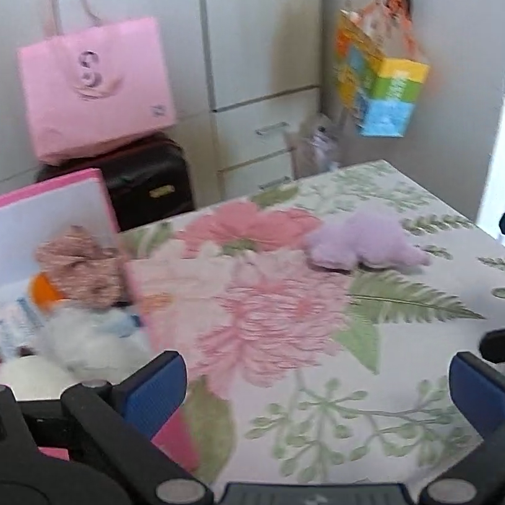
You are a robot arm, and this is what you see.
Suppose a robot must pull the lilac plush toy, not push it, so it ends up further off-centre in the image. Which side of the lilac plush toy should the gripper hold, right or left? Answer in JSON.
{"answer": "right"}

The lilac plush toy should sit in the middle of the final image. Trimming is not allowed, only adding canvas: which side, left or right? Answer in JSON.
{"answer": "right"}

